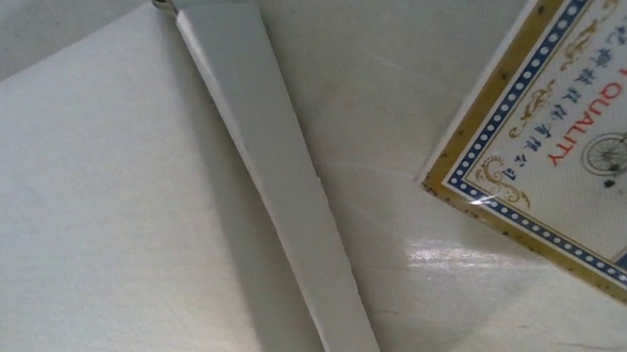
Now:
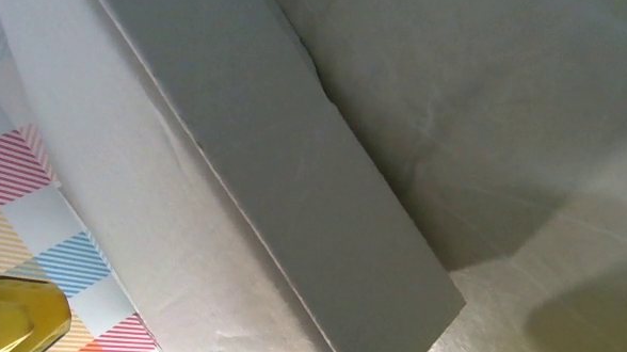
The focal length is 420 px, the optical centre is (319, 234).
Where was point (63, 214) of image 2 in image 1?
out of view
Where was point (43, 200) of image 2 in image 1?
out of view
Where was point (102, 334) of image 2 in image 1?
out of view
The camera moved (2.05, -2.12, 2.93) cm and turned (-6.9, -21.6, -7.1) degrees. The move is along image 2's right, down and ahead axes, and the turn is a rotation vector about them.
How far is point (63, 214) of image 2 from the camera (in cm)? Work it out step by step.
Match in image 1: out of view, so can't triangulate
Depth ≈ 65.7 cm
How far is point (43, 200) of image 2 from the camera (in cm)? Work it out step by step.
Match in image 1: out of view, so can't triangulate
Depth ≈ 63.6 cm
